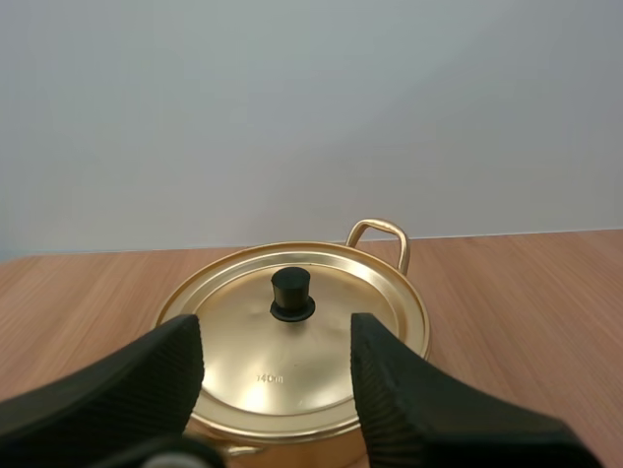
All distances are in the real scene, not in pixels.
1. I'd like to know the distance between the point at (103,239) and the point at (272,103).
24.9 cm.
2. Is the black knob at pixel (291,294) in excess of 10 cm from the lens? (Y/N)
Y.
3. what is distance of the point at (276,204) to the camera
42.3 cm.
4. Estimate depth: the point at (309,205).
42.5 cm.
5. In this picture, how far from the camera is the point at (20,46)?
33.8 cm.
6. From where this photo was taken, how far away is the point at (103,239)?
43.9 cm.
